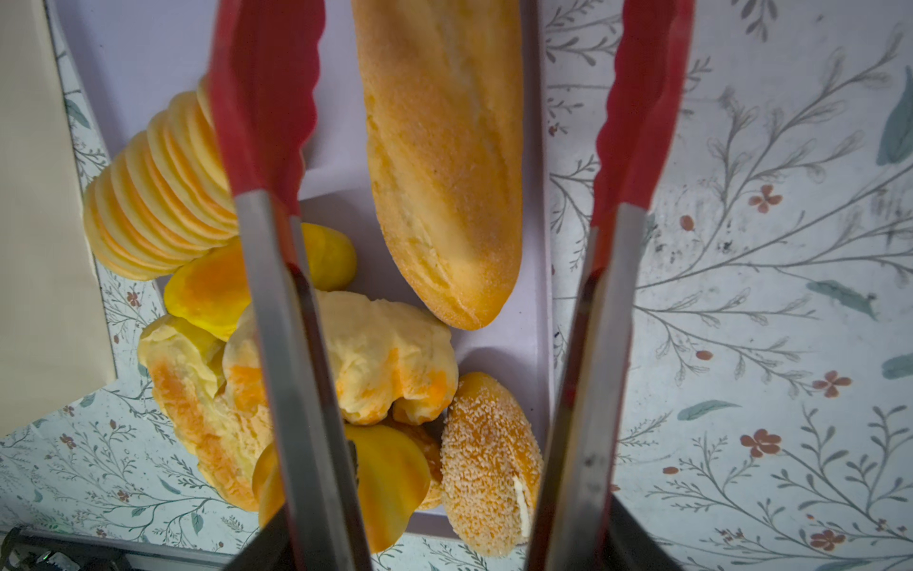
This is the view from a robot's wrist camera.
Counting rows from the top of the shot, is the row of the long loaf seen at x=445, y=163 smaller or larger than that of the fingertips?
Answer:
Smaller.
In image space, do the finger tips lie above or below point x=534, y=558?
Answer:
Above.
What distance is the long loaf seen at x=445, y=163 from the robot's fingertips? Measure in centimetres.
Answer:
About 9.5 cm.
